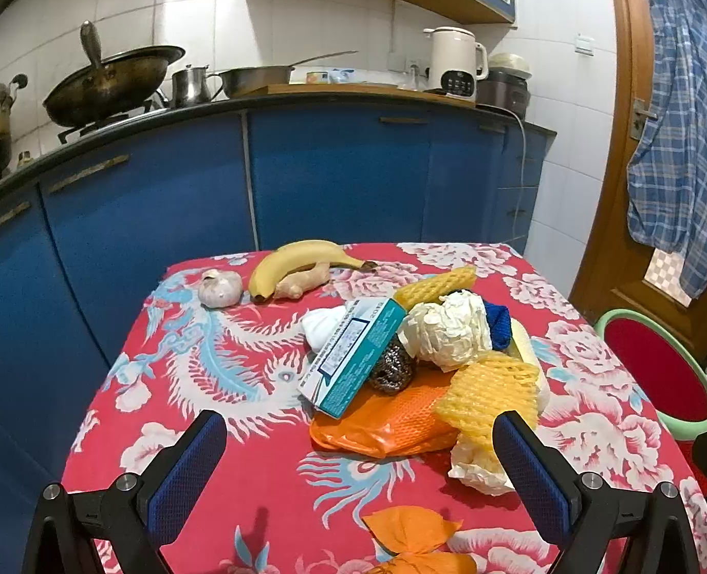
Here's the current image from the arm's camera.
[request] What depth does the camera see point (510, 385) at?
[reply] 0.177 m.
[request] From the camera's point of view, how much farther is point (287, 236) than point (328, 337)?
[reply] 0.393 m.
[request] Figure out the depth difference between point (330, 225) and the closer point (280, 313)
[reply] 0.356 m.
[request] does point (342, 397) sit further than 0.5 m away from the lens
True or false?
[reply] False.
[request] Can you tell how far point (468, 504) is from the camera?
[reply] 0.158 m.
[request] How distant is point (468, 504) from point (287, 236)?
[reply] 0.586 m.
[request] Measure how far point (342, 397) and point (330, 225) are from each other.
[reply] 0.541 m.
